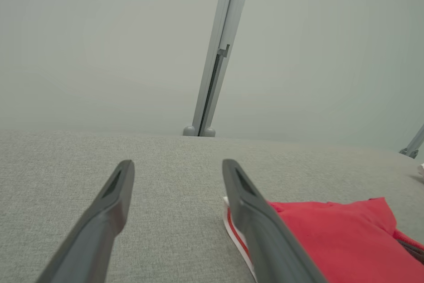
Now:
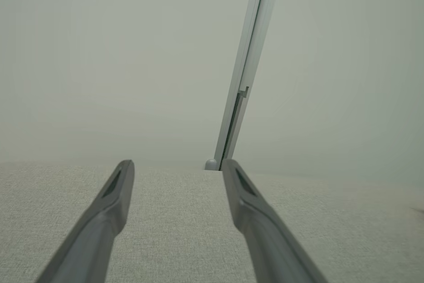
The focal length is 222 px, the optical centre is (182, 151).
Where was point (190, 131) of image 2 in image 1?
[166, 95]
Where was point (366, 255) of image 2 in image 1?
hidden
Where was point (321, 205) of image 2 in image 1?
[305, 169]
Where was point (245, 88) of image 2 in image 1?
[225, 47]
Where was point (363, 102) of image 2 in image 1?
[346, 65]
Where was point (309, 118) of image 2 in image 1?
[291, 81]
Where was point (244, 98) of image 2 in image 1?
[224, 58]
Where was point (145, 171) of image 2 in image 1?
[113, 137]
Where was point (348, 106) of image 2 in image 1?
[331, 68]
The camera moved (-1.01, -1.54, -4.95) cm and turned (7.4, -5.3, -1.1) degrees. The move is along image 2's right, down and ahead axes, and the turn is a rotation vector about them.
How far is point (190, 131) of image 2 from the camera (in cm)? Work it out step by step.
In image 1: (166, 95)
Lens distortion: small
With the camera's turn undone = (166, 95) rotated by (-7.4, 5.3, 1.1) degrees = (188, 125)
Shift in y = 125 - 131 = -6 px, too small to triangulate
Depth: about 74.5 cm
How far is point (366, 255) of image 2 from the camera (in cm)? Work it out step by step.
In image 1: hidden, so can't triangulate
Depth: about 28.2 cm
